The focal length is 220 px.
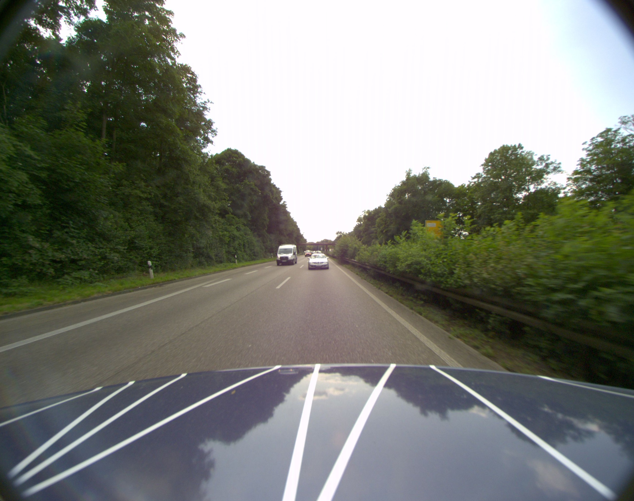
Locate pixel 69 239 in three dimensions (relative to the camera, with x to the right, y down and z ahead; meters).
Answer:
(-11.69, -0.64, 10.45)

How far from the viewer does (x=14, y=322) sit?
20.1 ft

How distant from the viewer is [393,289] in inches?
347

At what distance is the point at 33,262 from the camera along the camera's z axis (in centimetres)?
841

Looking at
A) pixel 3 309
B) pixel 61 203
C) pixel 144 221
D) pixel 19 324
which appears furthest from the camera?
pixel 144 221

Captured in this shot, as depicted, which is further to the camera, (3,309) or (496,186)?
(496,186)

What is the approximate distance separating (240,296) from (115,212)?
39.4 ft

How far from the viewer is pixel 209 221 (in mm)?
18375

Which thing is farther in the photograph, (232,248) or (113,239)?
(232,248)

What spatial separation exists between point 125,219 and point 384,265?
15.7 metres

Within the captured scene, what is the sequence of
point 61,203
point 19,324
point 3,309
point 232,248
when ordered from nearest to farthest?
point 19,324
point 3,309
point 61,203
point 232,248

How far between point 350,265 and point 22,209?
1916 cm

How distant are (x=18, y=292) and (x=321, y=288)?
35.8ft

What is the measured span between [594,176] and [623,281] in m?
46.4

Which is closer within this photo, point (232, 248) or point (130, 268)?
point (130, 268)

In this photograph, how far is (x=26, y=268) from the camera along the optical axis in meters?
8.18

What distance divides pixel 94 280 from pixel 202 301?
24.4ft

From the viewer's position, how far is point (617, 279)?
230 centimetres

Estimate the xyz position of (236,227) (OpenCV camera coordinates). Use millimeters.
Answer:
(-12714, -3888, 34637)

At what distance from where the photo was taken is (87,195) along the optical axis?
34.5ft

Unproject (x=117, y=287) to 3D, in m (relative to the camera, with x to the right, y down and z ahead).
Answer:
(-9.19, 1.57, 10.19)

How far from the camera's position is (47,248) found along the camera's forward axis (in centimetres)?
874

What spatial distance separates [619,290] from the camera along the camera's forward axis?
245cm
